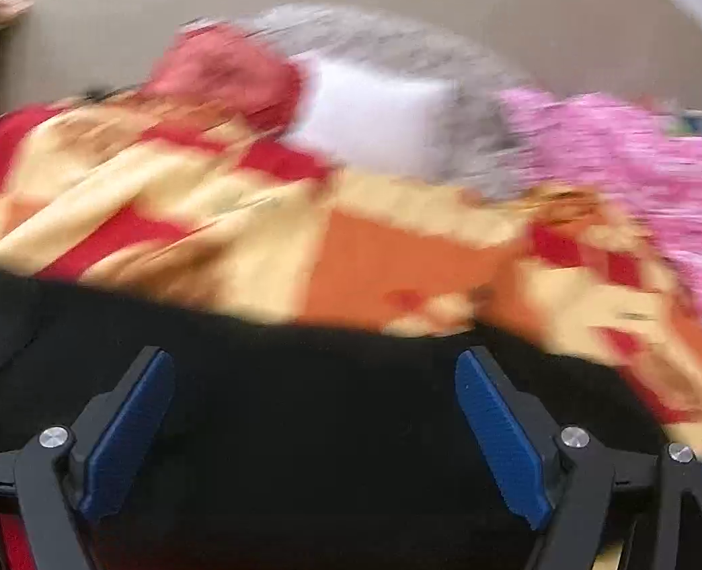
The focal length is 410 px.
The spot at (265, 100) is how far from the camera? 880 millimetres
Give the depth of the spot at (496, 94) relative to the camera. 1059 millimetres
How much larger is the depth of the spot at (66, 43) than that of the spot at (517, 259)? 695 millimetres
